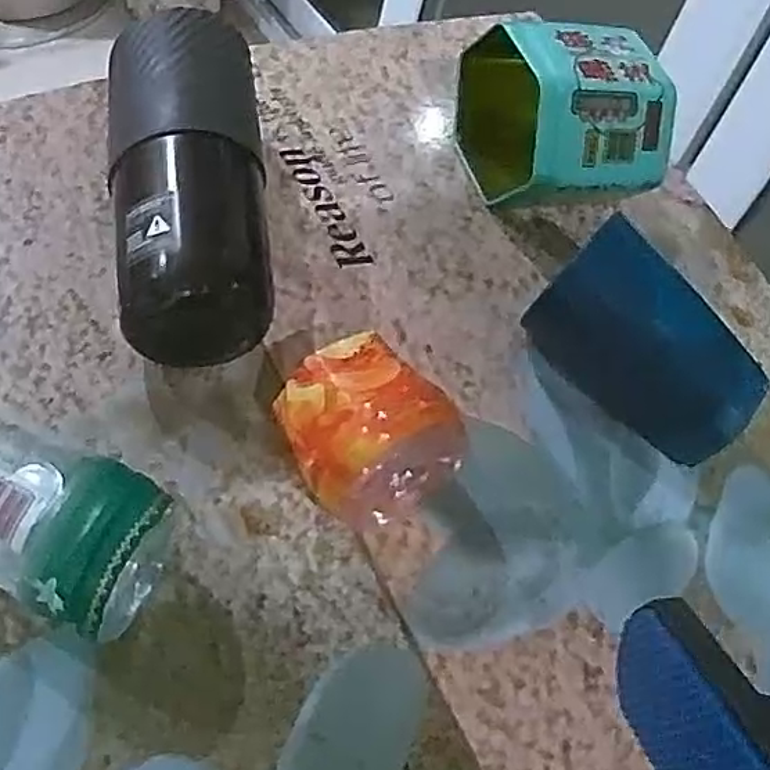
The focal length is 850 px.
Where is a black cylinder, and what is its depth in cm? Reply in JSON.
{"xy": [195, 290], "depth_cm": 33.3}
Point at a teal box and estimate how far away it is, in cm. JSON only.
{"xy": [557, 108], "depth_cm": 39.2}
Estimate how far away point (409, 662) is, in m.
0.323
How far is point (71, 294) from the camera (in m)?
0.397
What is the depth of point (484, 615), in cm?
33.8
